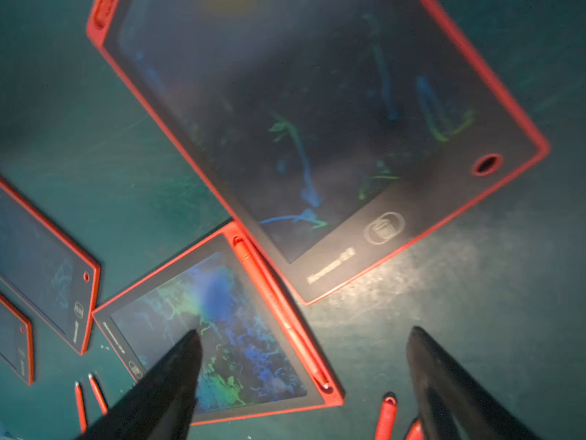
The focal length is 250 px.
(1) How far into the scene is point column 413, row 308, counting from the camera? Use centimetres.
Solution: Somewhere near 14.3 centimetres.
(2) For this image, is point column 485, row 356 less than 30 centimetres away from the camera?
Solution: Yes
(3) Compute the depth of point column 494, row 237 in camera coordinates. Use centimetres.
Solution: It's about 11.8 centimetres away.
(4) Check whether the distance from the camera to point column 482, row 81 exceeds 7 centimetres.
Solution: Yes
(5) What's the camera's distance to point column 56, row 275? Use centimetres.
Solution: Around 27.1 centimetres.
